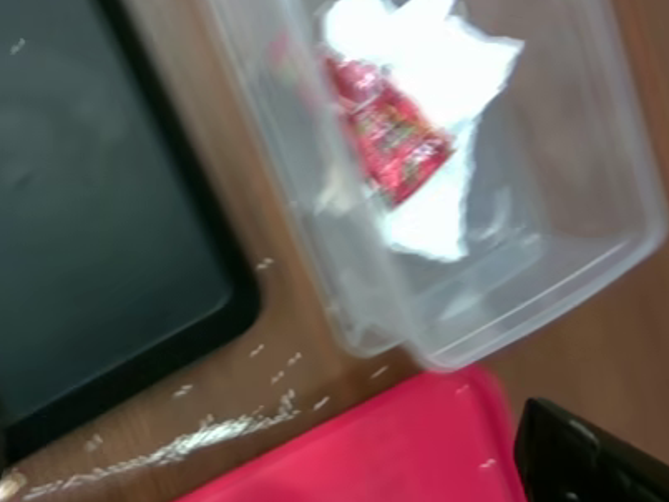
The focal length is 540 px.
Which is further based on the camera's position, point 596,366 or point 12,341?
point 596,366

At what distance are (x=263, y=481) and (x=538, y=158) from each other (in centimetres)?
29.9

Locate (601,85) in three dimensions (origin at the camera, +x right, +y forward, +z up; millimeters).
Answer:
(160, 347, 100)

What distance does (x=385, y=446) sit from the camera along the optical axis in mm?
394

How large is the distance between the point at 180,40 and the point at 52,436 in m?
0.25

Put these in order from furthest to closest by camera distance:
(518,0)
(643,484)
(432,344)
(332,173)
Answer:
(518,0)
(332,173)
(432,344)
(643,484)

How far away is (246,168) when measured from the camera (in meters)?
0.34

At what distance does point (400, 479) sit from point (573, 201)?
0.23m

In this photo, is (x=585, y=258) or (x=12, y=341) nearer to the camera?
(x=12, y=341)

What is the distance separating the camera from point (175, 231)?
1.068 feet

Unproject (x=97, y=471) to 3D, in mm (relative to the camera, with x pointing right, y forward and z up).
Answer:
(-144, 311, -133)

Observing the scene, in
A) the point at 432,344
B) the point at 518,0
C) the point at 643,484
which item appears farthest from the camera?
the point at 518,0

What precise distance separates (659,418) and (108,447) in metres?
0.47

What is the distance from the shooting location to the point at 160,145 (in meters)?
0.32

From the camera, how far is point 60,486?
302 mm

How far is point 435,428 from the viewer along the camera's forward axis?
411 mm

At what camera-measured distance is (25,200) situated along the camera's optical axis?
28.8 cm

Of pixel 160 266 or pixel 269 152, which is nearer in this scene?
pixel 160 266

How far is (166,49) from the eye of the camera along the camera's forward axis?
31.9cm

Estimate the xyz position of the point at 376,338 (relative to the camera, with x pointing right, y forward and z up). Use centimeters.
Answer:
(2.7, 38.7, -6.1)

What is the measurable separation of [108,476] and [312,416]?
13.6cm

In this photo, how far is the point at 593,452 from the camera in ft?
0.26

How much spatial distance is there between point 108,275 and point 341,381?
0.17 meters
